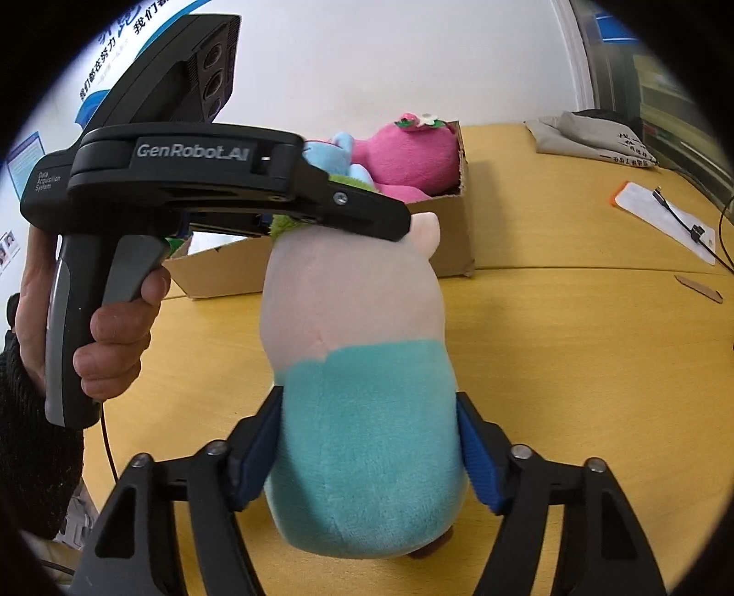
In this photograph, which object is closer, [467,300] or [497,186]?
[467,300]

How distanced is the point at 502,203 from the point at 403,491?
383 mm

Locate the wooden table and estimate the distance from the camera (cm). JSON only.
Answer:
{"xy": [574, 349], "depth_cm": 18.1}

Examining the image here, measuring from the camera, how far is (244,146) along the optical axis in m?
0.075

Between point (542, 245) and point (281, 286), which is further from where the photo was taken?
point (542, 245)

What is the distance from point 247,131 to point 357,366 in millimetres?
96

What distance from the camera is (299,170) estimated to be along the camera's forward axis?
88 mm

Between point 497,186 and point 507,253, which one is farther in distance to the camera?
point 497,186

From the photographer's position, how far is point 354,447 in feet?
0.308

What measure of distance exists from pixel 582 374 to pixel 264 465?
21.2cm

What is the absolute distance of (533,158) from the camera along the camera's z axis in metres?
0.430

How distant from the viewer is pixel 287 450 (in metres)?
0.099

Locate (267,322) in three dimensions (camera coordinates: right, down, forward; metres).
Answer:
(-0.046, 0.003, 0.125)

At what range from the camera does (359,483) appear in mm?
88

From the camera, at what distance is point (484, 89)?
63.0 centimetres

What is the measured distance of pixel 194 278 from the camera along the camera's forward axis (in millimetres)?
387

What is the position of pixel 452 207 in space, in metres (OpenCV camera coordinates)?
(0.069, -0.091, 0.216)

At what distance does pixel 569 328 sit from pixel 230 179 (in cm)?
24.8
